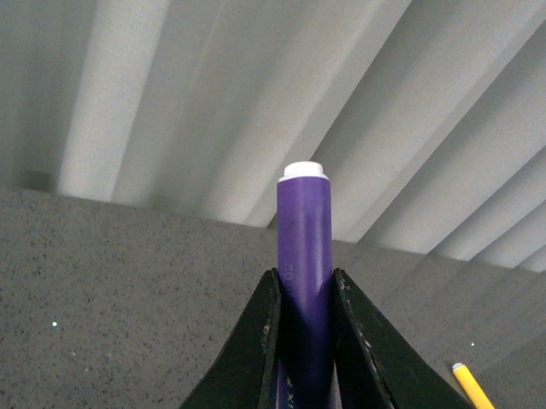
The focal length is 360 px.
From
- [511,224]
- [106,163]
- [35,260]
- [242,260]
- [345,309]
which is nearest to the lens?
[345,309]

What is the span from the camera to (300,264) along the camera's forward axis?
89mm

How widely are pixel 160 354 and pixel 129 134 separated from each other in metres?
0.188

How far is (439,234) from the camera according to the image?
1.945 ft

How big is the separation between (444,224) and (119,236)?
48.4cm

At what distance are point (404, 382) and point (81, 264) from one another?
295 millimetres

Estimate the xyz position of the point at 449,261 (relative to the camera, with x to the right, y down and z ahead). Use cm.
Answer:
(32.3, 10.4, 66.5)

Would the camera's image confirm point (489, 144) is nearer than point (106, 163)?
No

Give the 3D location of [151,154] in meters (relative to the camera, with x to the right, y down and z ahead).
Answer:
(-0.119, -0.048, 0.353)

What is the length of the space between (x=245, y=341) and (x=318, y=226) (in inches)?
1.35

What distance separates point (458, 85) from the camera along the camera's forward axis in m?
0.389

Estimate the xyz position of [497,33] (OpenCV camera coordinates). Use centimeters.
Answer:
(22.2, -17.0, 36.1)

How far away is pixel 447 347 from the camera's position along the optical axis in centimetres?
45.8

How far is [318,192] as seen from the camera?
0.095 meters

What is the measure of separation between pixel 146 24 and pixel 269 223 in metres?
0.271

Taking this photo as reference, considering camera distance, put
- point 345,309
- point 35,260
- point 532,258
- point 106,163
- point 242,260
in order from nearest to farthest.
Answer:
1. point 345,309
2. point 35,260
3. point 106,163
4. point 242,260
5. point 532,258

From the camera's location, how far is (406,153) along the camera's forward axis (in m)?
0.436

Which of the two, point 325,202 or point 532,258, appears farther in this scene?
point 532,258

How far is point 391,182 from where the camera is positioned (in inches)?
18.49

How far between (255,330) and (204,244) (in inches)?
12.60

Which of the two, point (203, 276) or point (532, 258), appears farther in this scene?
point (532, 258)

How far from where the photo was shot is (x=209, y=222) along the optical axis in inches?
16.59

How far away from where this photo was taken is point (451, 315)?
0.523 metres
